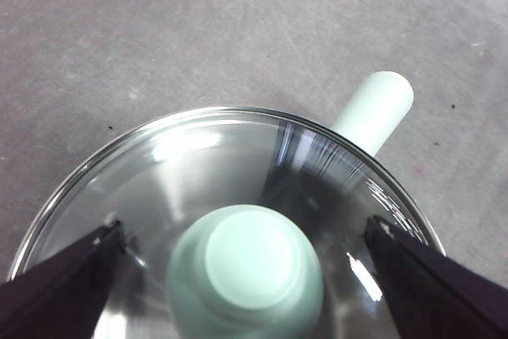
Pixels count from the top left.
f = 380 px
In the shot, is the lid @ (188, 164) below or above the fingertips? In the shot, the lid @ (188, 164) is above the fingertips.
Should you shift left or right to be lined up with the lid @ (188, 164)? Compared with the jaws, the lid @ (188, 164) is off to the left.
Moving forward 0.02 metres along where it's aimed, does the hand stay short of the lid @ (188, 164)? yes
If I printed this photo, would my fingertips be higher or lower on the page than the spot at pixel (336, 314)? The fingertips are higher in the photo.
